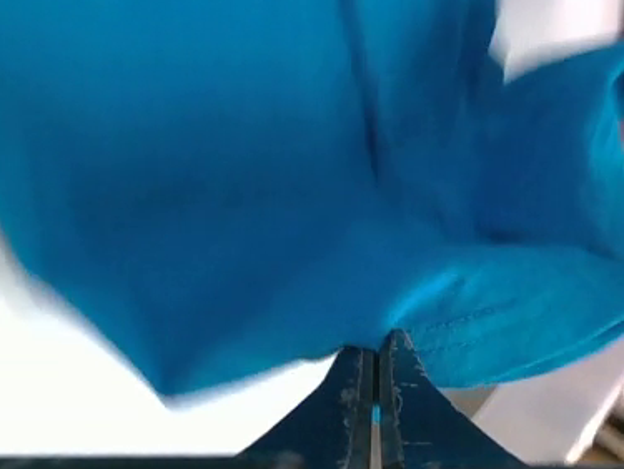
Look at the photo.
Euclidean the surface at (185,268)–the surface at (34,72) (centimeters) = 7.0
the surface at (140,308) depth (centimeters) = 19.8
d(the surface at (478,232), the surface at (12,2)) (centimeters) = 17.0
closer: the surface at (34,72) or the surface at (478,232) = surface at (34,72)
the surface at (12,2) z distance from camera (centimeters) = 15.4
the surface at (185,268) depth (from camera) (centimeters) = 20.6
